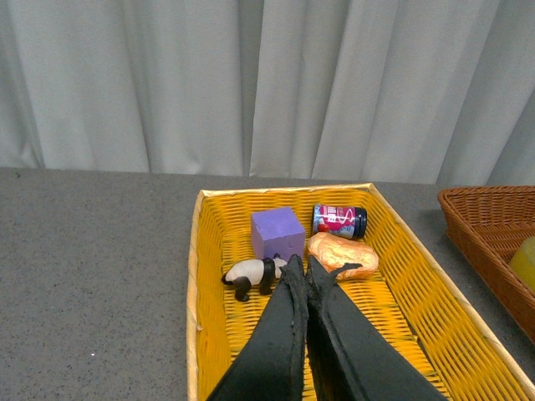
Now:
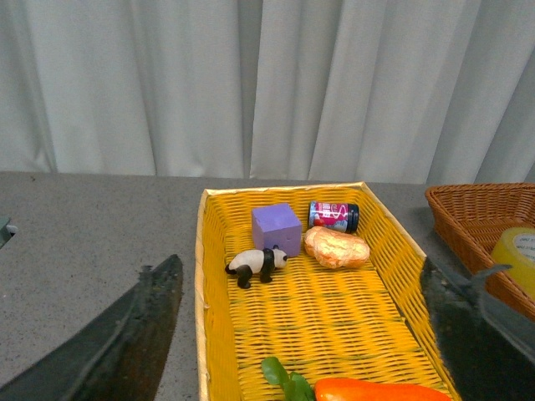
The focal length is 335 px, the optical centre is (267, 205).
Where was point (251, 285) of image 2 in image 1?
[249, 297]
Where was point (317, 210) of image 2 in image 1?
[321, 214]
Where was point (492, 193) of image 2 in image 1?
[509, 196]
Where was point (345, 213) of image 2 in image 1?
[352, 218]
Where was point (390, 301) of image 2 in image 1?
[401, 316]
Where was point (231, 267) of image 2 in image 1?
[227, 278]
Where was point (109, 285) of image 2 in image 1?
[95, 296]
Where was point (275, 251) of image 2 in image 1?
[276, 260]
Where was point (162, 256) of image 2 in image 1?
[154, 263]
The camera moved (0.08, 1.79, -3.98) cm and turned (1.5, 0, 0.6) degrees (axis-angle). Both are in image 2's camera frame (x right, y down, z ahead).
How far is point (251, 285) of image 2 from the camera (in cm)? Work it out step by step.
Match in image 1: (249, 297)
Lens distortion: small
Corrected for the turn = (249, 297) rotated by (-1.5, 0, -0.6) degrees = (250, 307)
Parallax in y = 307 − 285 = 22 px
Pixels from centre = 307 − 205 = 102 px
Depth = (focal length × move down − pixels from centre × move ahead) / parallax = (335 × 1.79 − 102 × (-3.98)) / 22 = (599.65 − (-405.96)) / 22 = 1005.61 / 22 = 45.7 cm
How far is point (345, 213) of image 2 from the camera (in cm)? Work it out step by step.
Match in image 1: (352, 218)
Lens distortion: small
Corrected for the turn = (352, 218) rotated by (-1.5, 0, -0.6) degrees = (352, 226)
Parallax in y = 226 − 213 = 13 px
Pixels from centre = 226 − 205 = 21 px
Depth = (focal length × move down − pixels from centre × move ahead) / parallax = (335 × 1.79 − 21 × (-3.98)) / 13 = (599.65 − (-83.58)) / 13 = 683.23 / 13 = 52.6 cm
